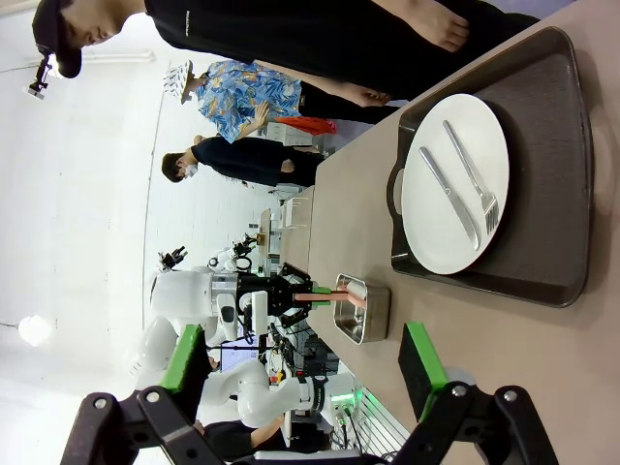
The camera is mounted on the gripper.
Input: Is the dark handled tray @ column 552, row 145 in front of the white plate @ column 441, row 207, as seen from the camera? Answer in JSON.
Output: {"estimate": true}
Input: Quick one: depth of the point at column 48, row 358? Measure in m. Answer in JSON.
Output: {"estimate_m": 3.46}
Input: Distance of the point at column 142, row 96 from the lens? Measure in m. Answer in JSON.
Output: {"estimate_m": 3.77}
Input: Is distance camera to the point at column 58, row 124 smaller than 7 meters? Answer in JSON.
Output: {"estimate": true}
Input: Is the point at column 162, row 239 more distant from the camera than 6.3 meters? Answer in JSON.
Output: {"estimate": false}
Input: 6.8 meters — is the point at column 37, row 143 closer than that to the camera? Answer in JSON.
Output: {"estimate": true}
